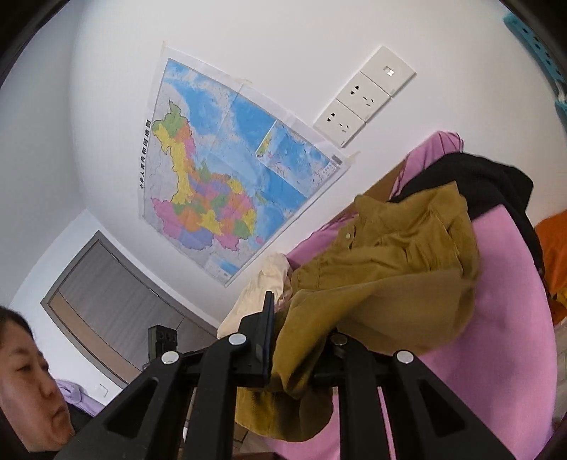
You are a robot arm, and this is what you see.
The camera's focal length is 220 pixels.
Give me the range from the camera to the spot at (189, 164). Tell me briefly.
I'd estimate 681 mm.

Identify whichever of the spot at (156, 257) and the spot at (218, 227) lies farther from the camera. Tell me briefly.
It's the spot at (156, 257).

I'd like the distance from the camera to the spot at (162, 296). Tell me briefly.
Close to 1643 mm.

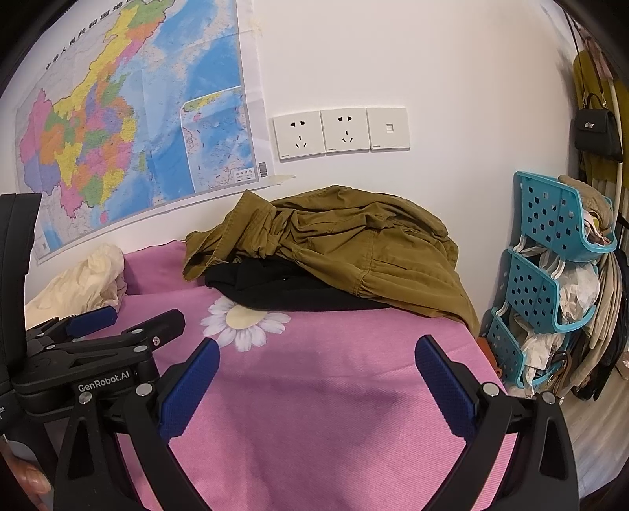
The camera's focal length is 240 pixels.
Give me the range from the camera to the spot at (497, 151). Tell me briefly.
I'd estimate 441 mm.

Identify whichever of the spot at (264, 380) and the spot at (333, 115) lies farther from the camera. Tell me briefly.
It's the spot at (333, 115).

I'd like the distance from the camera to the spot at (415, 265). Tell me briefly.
Close to 319 mm.

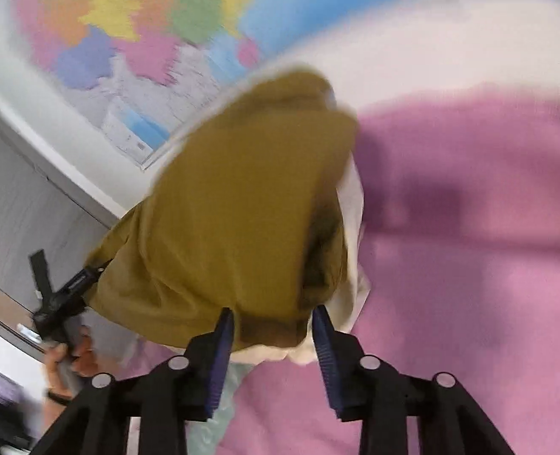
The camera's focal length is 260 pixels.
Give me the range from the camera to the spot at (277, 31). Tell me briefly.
I'd estimate 179 mm.

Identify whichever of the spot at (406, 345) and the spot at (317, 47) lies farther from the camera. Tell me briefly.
It's the spot at (317, 47).

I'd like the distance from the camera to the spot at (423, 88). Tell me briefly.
Close to 153 mm.

